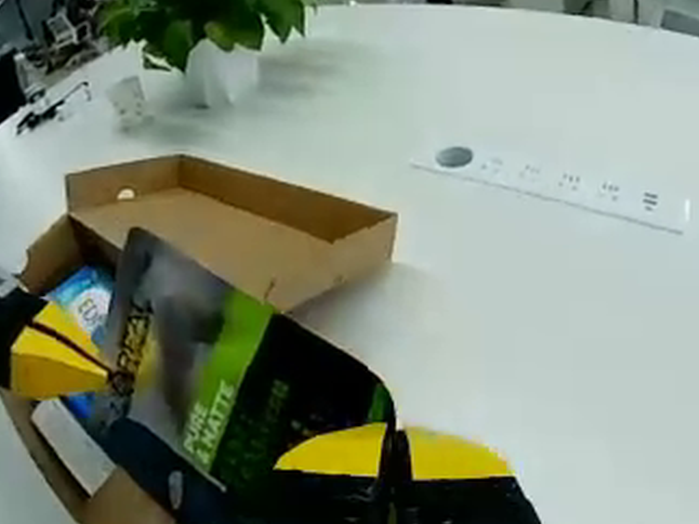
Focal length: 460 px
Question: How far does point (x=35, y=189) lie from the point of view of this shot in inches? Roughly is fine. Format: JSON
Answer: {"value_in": 28}

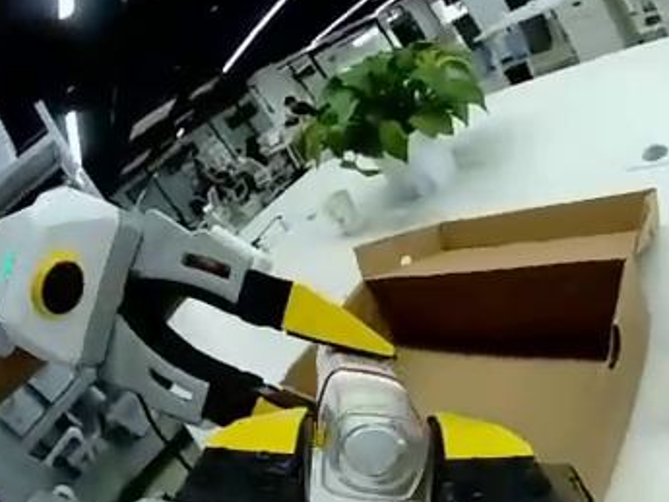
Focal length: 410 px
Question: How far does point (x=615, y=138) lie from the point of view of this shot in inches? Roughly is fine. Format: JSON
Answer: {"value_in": 20}

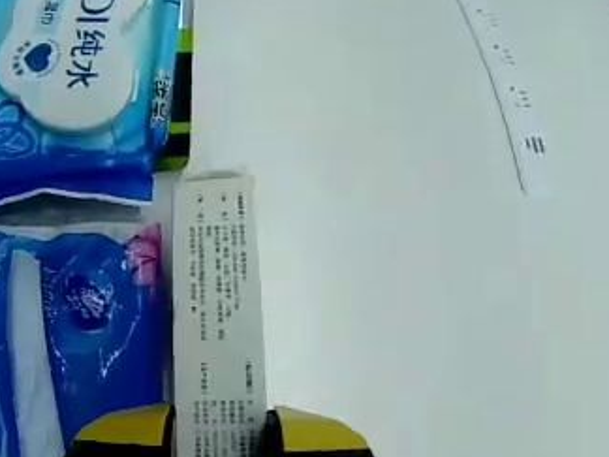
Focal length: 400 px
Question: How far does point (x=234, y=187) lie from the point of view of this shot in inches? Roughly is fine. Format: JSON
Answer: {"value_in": 5}

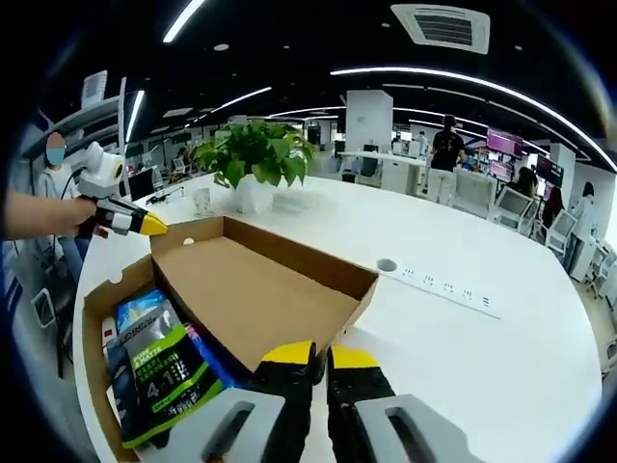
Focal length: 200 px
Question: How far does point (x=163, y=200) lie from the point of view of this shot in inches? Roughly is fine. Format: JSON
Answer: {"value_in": 34}

